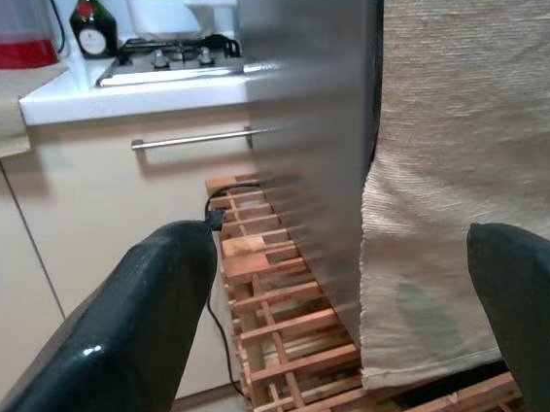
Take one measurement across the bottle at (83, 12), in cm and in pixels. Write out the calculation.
Real size ≈ 7.4 cm
Opposite edges: (70, 19), (102, 5)
Size in pixels = √((102 − 70)² + (19 − 5)²) = 35 px
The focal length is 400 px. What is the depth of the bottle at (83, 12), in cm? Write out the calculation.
Distance = focal length × real size ÷ size in pixels = 400 × 7.4 ÷ 35 = 84.6 cm
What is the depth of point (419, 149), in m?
0.206
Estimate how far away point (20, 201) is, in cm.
61.7
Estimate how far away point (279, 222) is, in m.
0.506
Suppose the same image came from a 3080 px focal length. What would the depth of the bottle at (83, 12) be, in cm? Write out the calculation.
Distance = focal length × real size ÷ size in pixels = 3080 × 7.4 ÷ 35 = 651.2 cm
